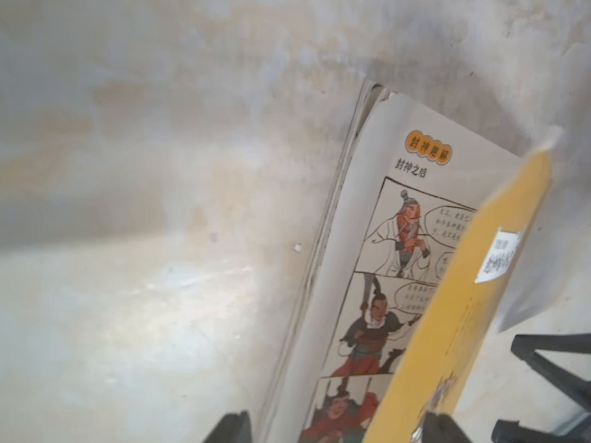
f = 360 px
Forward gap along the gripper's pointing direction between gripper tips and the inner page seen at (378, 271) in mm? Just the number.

86

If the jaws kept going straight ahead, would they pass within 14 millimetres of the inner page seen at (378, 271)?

no

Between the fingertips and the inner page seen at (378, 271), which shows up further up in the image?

the inner page seen at (378, 271)

